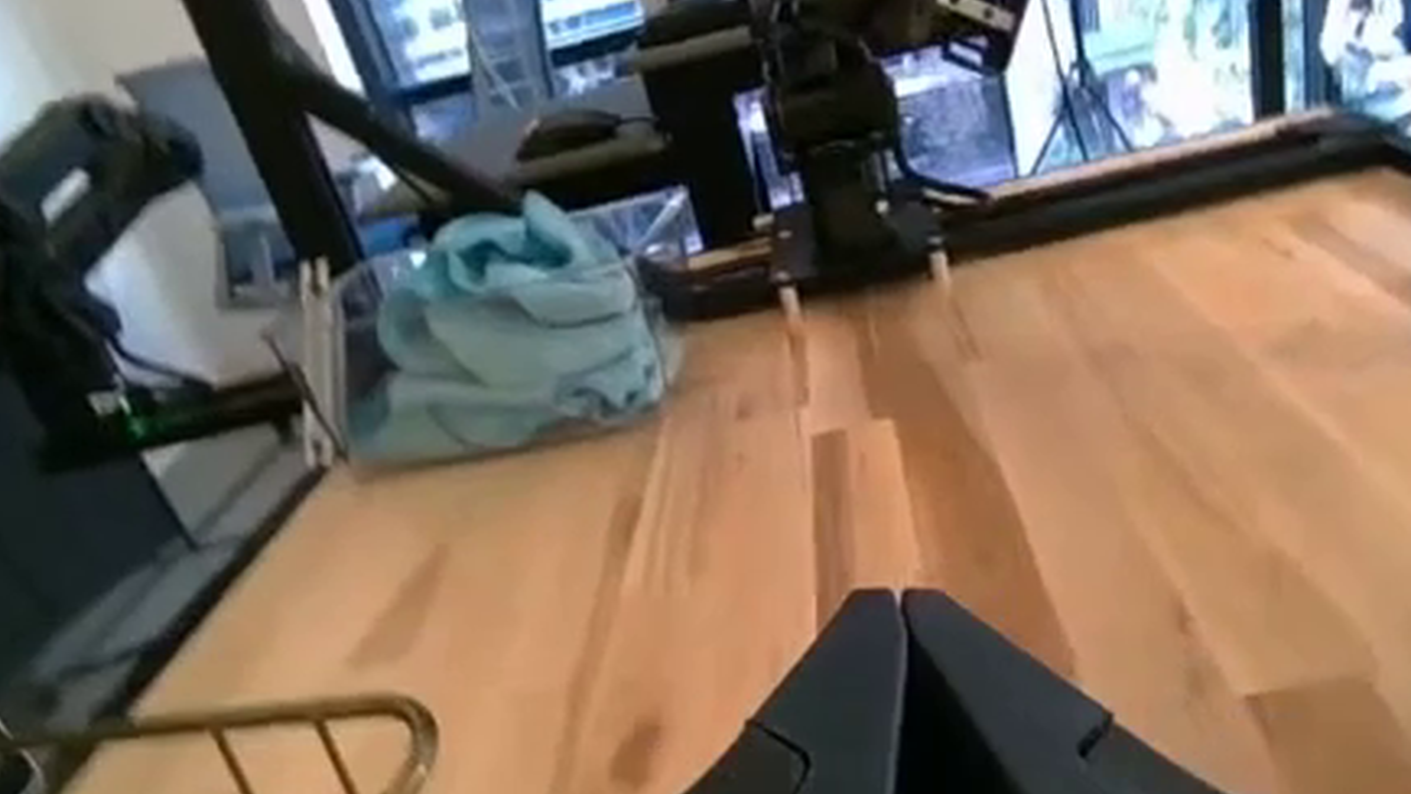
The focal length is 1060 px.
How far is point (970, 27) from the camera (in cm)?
55.7
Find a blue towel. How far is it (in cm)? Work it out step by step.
Position in the image: (518, 340)
Opposite edges: (385, 352), (639, 294)
Size in the image = √((639 − 385)² + (352 − 294)²) = 261 px
Real size ≈ 15.2 cm
Depth = focal length × real size / size in the image = 1060 × 15.2 / 261 = 61.7 cm
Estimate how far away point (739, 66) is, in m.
1.12
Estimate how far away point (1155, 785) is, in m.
0.07
